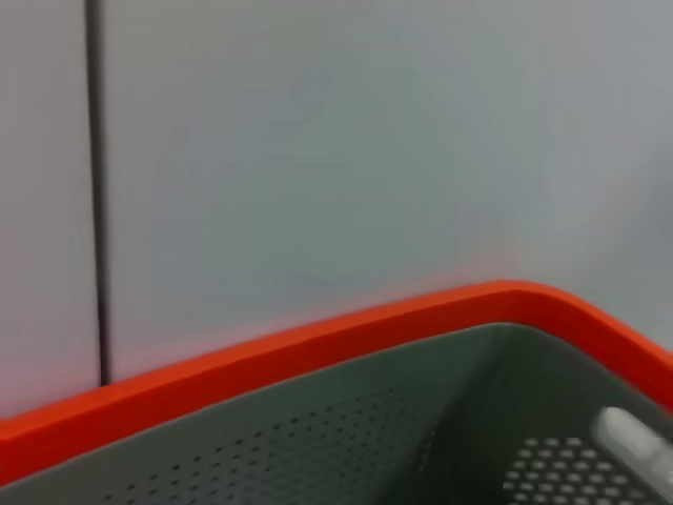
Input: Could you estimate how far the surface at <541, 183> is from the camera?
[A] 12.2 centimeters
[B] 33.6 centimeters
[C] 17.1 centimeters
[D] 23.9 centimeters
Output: B
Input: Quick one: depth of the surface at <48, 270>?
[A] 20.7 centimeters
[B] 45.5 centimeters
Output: A
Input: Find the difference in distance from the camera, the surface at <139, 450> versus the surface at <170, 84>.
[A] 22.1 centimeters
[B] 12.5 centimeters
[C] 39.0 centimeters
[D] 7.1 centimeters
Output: D
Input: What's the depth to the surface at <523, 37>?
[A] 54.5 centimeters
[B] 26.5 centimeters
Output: B
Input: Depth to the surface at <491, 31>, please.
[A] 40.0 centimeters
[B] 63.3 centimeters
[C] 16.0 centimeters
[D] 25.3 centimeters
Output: D
